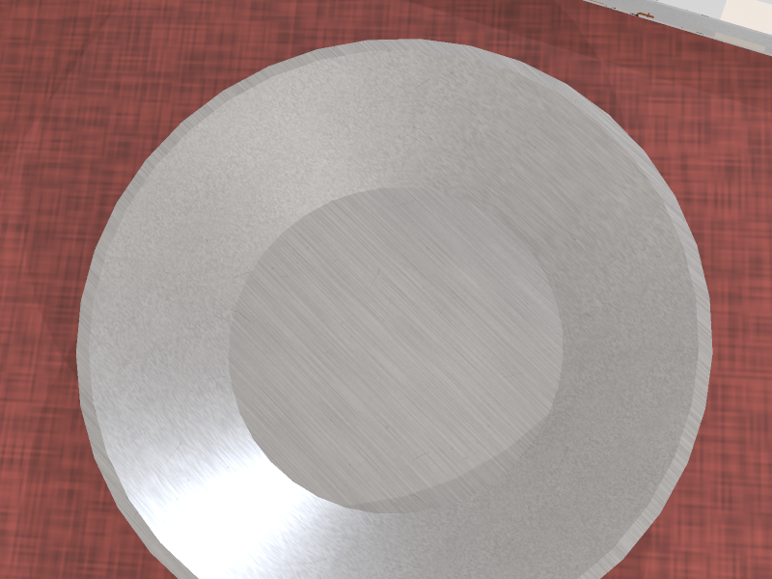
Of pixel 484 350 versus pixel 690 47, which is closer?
pixel 484 350

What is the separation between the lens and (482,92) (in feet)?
0.980

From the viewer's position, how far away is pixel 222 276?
303 mm

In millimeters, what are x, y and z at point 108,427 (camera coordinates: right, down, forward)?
(-63, 31, 281)

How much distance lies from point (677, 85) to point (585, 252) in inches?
2.14

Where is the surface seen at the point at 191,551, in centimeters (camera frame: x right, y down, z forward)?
(-4.3, 5.7, 27.2)

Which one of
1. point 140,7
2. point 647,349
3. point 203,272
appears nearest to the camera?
point 647,349

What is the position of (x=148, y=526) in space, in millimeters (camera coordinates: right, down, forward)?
(-52, 52, 272)

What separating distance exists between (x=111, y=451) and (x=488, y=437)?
8.6 cm

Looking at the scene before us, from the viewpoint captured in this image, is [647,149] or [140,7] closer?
[647,149]

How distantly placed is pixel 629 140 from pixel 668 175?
2.4 centimetres

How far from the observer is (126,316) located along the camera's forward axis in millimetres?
291

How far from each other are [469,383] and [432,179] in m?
0.052

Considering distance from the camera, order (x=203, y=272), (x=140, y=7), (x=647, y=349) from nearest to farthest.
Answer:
(x=647, y=349) < (x=203, y=272) < (x=140, y=7)

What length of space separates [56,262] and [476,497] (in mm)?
122

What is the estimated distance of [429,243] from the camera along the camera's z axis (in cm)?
30.4

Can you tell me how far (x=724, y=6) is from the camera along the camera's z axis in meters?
0.308

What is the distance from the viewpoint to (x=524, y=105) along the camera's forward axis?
296 millimetres

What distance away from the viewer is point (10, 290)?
0.314 meters

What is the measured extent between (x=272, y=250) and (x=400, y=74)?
53 millimetres

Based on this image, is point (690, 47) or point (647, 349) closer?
point (647, 349)

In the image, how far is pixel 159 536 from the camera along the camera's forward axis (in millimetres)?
272

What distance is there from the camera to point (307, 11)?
329 millimetres
